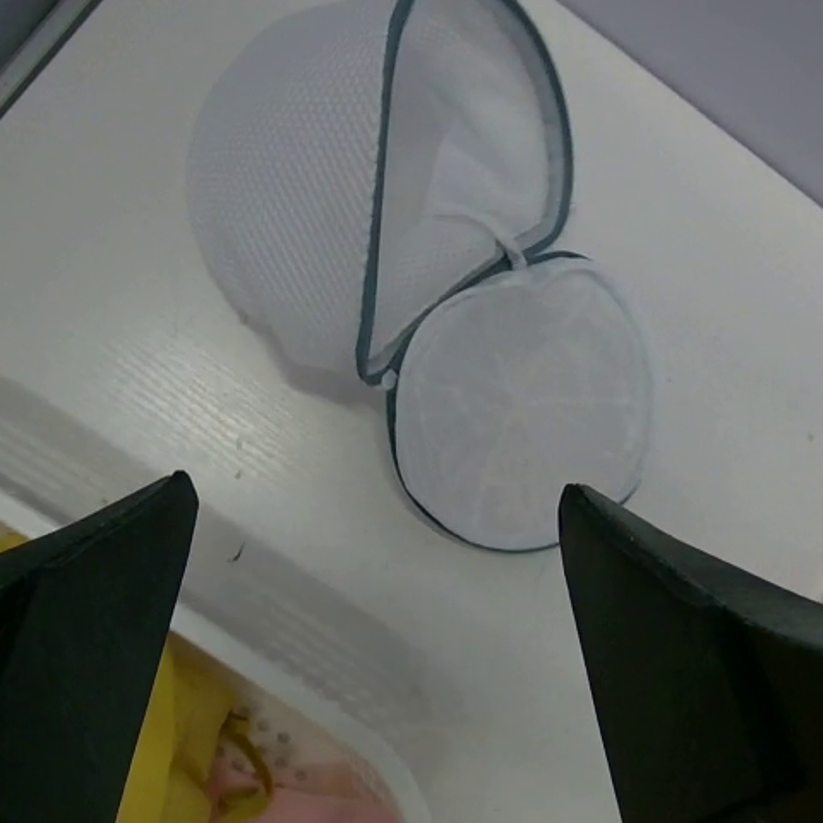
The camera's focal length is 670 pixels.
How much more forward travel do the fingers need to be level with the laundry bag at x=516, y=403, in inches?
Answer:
6.2 inches forward.
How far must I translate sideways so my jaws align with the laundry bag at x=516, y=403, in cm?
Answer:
It comes to 6.6 centimetres right.
